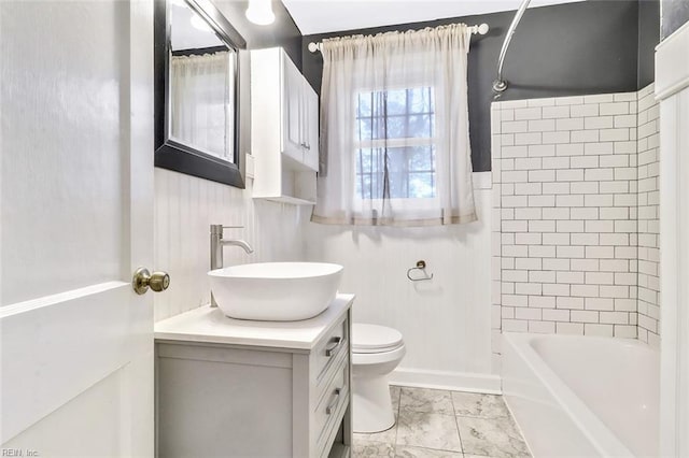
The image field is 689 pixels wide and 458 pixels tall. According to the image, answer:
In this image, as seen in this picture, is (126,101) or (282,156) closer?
(126,101)

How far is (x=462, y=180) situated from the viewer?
211cm

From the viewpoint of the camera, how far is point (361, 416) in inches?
69.1

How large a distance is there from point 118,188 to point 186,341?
43 centimetres

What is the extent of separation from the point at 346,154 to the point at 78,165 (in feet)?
5.87

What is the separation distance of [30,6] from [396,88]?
78.4 inches

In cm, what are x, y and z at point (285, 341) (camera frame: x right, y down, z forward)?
(-14, 27, 82)

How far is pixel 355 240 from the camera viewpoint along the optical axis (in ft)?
7.70

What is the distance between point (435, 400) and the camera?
2.06 m

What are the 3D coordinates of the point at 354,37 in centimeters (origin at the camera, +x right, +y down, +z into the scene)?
(7, -129, 226)

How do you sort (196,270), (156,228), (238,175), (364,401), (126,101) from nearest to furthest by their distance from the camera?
(126,101) < (156,228) < (196,270) < (238,175) < (364,401)

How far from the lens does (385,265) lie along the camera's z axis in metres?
2.30

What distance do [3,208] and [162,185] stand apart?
2.07 ft

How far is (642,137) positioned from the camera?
1.96m

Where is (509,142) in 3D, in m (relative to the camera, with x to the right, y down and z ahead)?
(1.06, -0.56, 2.15)

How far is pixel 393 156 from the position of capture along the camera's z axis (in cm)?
222

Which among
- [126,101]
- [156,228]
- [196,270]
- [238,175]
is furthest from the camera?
[238,175]

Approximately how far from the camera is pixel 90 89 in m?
0.60

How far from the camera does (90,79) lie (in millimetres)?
601

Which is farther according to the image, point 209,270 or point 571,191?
point 571,191

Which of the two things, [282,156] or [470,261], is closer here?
[282,156]

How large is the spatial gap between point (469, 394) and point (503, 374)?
0.24 m

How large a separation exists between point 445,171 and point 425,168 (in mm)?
129
